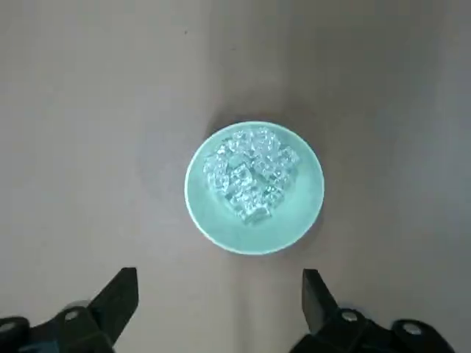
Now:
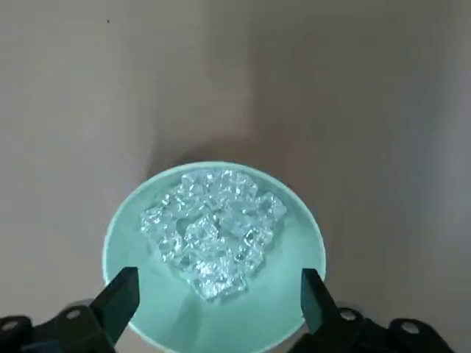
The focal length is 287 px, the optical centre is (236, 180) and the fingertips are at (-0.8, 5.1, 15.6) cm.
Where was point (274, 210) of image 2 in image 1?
[291, 159]
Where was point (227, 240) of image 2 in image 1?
[259, 180]
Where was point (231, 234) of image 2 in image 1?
[261, 175]
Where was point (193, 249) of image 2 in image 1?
[235, 186]
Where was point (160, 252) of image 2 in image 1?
[214, 187]
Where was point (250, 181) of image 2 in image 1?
[276, 137]
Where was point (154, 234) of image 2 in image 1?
[211, 174]
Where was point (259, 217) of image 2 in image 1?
[281, 163]
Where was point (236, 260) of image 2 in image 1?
[264, 194]
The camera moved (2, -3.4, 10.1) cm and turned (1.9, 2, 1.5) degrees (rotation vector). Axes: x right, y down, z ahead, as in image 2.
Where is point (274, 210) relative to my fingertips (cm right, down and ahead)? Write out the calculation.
Match in image 1: (291, 159)
Lens distortion: small
With the camera's turn undone = (291, 159) rotated by (-1.9, -2, -1.5) degrees = (280, 167)
Shift in y = 167 - 210 = -43 px
Pixels from centre = 167 - 180 = -13 px
Depth = (focal length * move down - pixels from centre * move ahead) / shift = (287 * (-3.4) - (-13) * 10.1) / (-43) = (-975.8 - (-131.3)) / (-43) = -844.5 / (-43) = 19.6 cm
Right of the camera = (x - centre x) * depth / focal length = (274 - 236) * 19.6 / 287 = 2.6 cm
Down from the camera = (y - centre y) * depth / focal length = (210 - 180) * 19.6 / 287 = 2.0 cm
Offset = (right, down, depth) - fingertips = (2.6, 2.0, 19.6) - (-0.8, 5.1, 15.6) = (3.4, -3.1, 4.0) cm
If I closed now, would that point be between the fingertips? no
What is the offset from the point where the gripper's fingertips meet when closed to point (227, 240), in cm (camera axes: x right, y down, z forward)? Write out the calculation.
Match in image 1: (259, 180)
Lens distortion: small
With the camera's turn undone = (259, 180) rotated by (-1.9, -2, -1.5) degrees = (249, 189)
Shift in y = 189 - 240 = -51 px
Pixels from centre = 189 - 180 = 9 px
Depth = (focal length * move down - pixels from centre * move ahead) / shift = (287 * (-3.4) - 9 * 10.1) / (-51) = (-975.8 - 90.9) / (-51) = -1066.7 / (-51) = 20.9 cm
Right of the camera = (x - centre x) * depth / focal length = (227 - 236) * 20.9 / 287 = -0.7 cm
Down from the camera = (y - centre y) * depth / focal length = (240 - 180) * 20.9 / 287 = 4.4 cm
Offset = (right, down, depth) - fingertips = (-0.7, 4.4, 20.9) - (-0.8, 5.1, 15.6) = (0.1, -0.7, 5.3) cm
If I closed now, would that point be between the fingertips? no
